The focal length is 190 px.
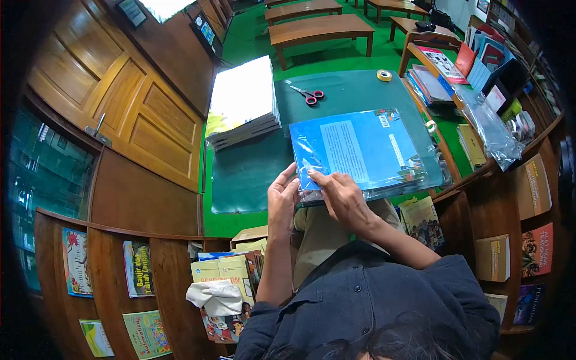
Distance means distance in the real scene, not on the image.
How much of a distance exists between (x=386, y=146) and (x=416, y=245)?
0.232m

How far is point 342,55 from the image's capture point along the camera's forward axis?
54.39 inches

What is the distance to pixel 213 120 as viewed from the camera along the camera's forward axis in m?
0.474

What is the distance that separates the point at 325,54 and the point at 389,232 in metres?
1.641

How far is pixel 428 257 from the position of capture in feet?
0.890

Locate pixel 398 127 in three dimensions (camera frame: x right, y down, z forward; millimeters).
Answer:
(273, -138, 395)

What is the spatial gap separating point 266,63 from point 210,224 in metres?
1.109

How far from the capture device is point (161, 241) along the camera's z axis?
0.598m

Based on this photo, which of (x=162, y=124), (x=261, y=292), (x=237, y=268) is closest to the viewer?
(x=261, y=292)

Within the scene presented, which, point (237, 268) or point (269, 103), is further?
point (237, 268)

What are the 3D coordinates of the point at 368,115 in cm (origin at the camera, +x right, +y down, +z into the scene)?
(20.0, -17.2, 42.3)

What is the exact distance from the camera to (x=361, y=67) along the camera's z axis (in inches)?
54.89

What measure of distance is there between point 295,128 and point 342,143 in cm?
12.2

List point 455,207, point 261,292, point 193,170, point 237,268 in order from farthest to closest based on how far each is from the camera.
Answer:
point 193,170 → point 455,207 → point 237,268 → point 261,292

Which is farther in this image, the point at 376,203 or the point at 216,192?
the point at 376,203

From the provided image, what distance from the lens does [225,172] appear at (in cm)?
47.1

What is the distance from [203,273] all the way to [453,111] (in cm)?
142.4

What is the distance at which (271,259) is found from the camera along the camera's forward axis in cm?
31.9

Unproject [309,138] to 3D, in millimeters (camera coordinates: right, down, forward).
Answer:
(46, -105, 434)

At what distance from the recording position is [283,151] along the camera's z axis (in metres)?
0.461

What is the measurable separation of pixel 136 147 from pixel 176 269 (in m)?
0.697

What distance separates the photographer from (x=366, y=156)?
392 millimetres
